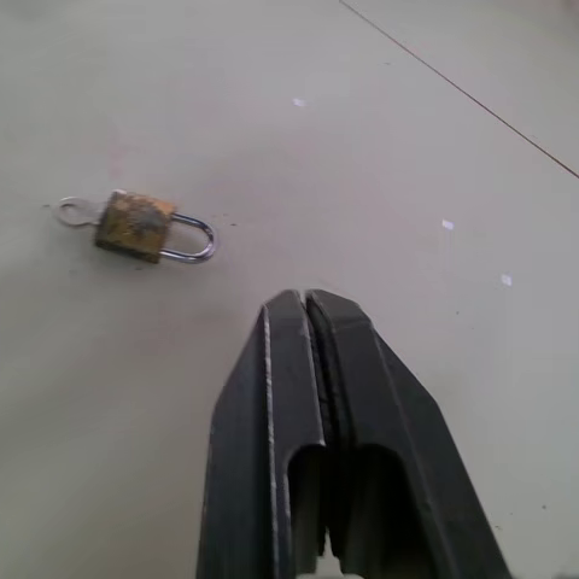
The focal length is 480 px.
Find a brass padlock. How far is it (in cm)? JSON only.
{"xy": [134, 222], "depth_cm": 14.6}
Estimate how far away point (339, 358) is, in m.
0.068
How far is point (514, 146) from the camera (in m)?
0.234
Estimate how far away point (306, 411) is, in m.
0.062
